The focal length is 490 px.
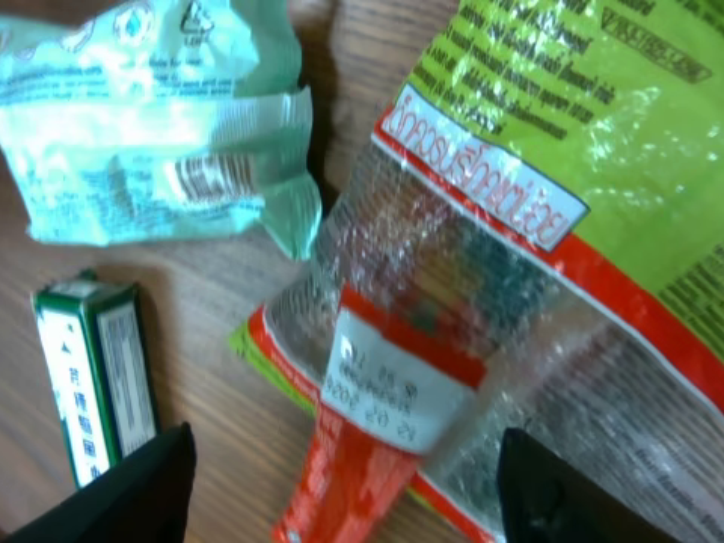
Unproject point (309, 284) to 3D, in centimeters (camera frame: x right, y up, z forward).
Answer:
(-1.5, -0.4, 13.6)

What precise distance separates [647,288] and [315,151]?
0.097 m

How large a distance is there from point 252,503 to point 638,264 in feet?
0.591

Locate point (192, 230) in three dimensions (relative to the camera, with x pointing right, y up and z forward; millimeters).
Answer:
(-56, 14, 158)

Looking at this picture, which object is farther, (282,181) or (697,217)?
(282,181)

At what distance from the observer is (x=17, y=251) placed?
0.220 m

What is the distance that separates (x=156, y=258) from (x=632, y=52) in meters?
0.167

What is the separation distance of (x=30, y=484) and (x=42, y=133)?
231 millimetres

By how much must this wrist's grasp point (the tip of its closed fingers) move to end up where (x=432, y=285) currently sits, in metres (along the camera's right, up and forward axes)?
(0.020, 0.031, 0.022)

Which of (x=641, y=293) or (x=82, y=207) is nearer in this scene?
(x=641, y=293)

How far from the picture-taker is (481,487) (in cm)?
12.9

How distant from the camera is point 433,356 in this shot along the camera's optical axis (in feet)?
0.378

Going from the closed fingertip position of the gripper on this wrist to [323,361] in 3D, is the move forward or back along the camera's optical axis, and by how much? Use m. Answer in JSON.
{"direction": "forward", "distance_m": 0.037}

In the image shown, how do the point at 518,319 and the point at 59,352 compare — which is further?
the point at 59,352

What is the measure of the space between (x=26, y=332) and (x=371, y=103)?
0.209 meters

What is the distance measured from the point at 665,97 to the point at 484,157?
0.033 metres

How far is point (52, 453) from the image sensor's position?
25.8 cm

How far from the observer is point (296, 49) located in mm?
130

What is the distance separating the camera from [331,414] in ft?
0.418

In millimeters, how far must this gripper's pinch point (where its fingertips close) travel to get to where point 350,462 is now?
41

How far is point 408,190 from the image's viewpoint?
0.114 meters

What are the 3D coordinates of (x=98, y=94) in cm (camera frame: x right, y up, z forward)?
(-7.2, 4.9, 13.1)

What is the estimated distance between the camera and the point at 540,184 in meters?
0.099

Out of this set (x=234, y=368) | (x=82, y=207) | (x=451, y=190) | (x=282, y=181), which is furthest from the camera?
(x=234, y=368)

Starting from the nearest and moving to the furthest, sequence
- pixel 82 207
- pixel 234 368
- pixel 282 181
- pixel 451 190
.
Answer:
pixel 451 190 → pixel 282 181 → pixel 82 207 → pixel 234 368

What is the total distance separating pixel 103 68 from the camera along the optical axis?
128mm

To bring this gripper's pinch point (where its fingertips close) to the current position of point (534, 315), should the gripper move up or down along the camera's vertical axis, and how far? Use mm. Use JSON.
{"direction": "up", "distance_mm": 25}
